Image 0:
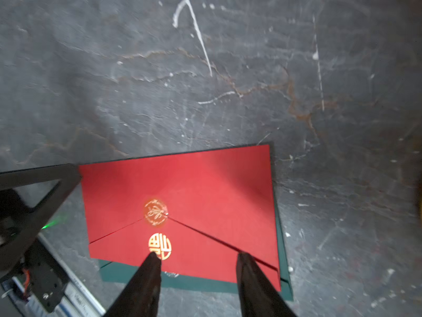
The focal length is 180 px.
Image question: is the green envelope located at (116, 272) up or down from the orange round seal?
down
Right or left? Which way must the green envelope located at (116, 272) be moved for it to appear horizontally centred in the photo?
right
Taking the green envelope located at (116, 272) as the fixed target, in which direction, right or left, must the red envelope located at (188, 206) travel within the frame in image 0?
left
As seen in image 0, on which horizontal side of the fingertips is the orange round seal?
left
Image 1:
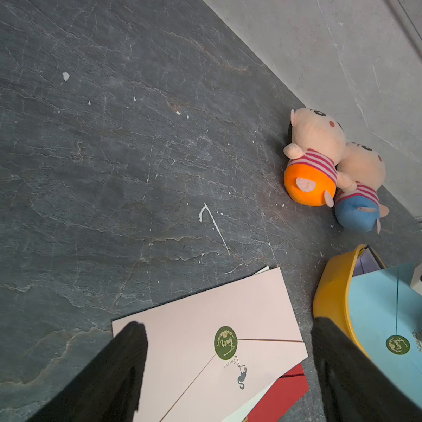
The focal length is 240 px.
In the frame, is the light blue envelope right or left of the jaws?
right
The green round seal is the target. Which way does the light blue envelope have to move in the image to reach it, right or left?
left
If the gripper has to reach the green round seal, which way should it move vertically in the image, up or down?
down
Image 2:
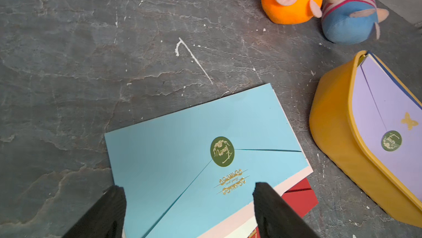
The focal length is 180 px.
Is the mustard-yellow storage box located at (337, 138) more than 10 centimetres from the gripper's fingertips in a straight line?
yes
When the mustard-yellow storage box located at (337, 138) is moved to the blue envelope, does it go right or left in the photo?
left
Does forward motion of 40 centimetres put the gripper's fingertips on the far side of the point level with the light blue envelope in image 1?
yes
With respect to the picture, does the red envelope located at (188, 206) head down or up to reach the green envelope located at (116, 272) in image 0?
down
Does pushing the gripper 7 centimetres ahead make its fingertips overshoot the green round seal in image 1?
no
